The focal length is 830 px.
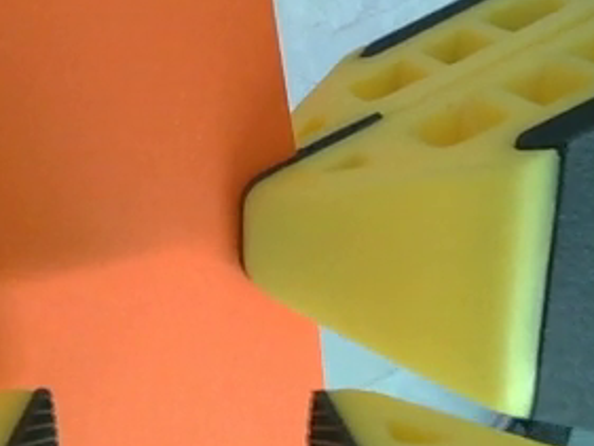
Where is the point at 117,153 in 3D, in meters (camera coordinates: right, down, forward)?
(-0.023, -0.009, 0.104)

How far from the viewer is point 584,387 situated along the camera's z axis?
0.108m

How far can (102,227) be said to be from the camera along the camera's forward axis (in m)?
0.107

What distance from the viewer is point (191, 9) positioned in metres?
0.099

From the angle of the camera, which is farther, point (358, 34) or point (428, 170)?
point (358, 34)

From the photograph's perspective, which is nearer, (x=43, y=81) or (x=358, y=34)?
(x=43, y=81)

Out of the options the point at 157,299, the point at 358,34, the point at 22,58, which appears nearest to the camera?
the point at 22,58

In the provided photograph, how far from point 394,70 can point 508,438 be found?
2.49 inches

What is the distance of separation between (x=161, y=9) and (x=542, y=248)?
5.2 centimetres

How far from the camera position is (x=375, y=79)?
0.128m

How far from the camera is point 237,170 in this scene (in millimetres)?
113

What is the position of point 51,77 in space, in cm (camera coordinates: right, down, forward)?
(-2.9, -1.7, 9.6)

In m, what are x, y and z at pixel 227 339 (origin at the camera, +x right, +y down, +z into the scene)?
(-0.010, 0.017, 0.123)

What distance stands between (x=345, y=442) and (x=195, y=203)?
0.040 metres

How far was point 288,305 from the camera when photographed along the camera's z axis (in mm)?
114

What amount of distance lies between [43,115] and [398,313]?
5.0 centimetres

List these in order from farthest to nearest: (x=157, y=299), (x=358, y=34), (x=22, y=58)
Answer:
(x=358, y=34) → (x=157, y=299) → (x=22, y=58)

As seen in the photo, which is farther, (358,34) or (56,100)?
(358,34)

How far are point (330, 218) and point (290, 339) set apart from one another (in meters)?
0.029

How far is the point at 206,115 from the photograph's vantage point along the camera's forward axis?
10.7cm

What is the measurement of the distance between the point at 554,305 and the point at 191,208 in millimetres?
46

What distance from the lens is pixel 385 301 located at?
0.107 m

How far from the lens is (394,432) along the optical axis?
83 mm
